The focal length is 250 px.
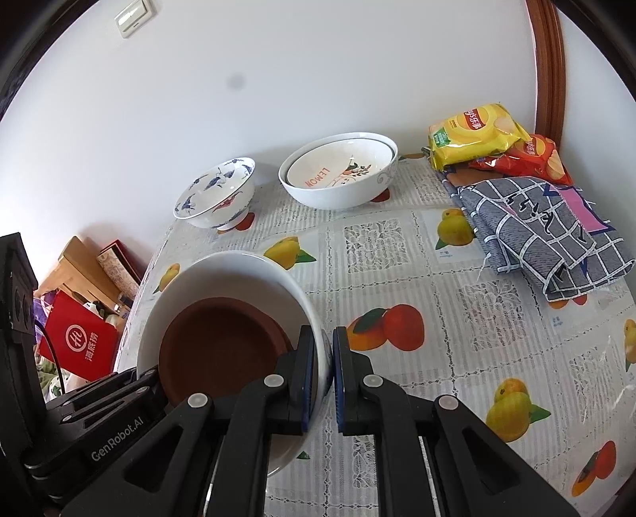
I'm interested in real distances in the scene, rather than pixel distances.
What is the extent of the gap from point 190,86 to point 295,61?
215 mm

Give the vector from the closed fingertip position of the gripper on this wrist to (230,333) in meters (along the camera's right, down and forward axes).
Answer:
(-0.052, -0.003, -0.004)

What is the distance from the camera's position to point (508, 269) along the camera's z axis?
222mm

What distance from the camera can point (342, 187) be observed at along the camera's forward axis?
0.995 ft

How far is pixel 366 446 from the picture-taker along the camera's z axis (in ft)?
0.589

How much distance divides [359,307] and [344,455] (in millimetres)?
160

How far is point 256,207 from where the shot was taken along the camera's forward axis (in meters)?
0.462

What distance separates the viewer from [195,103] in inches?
14.35

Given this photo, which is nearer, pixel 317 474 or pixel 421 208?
pixel 317 474

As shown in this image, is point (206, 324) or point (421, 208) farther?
point (421, 208)

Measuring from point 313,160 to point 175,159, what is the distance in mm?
332

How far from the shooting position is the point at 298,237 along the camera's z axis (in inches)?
14.12

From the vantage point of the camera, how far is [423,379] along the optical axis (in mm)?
204

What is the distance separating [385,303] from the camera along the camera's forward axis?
0.265 m

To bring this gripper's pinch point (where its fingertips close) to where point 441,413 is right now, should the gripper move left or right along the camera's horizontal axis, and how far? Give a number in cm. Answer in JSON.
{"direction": "right", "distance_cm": 3.5}

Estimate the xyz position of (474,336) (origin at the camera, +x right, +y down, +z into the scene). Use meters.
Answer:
(0.155, 0.067, 0.210)

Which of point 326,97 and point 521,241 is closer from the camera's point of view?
point 521,241

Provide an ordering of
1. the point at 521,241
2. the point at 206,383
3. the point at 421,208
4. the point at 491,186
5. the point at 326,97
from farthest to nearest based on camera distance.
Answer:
1. the point at 326,97
2. the point at 421,208
3. the point at 491,186
4. the point at 521,241
5. the point at 206,383

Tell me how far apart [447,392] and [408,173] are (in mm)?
360

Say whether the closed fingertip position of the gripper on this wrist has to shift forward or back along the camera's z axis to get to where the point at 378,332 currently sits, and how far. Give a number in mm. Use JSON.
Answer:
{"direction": "forward", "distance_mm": 117}

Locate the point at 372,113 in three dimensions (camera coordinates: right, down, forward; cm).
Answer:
(9.6, -30.8, 40.1)

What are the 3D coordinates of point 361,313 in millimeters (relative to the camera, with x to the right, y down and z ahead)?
(42, 46, 266)

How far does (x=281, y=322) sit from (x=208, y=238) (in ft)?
1.252

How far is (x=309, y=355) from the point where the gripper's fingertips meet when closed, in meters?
0.039

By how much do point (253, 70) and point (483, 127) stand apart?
41.5 centimetres

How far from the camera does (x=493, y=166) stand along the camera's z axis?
317 millimetres

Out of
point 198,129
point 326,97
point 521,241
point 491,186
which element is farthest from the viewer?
point 198,129
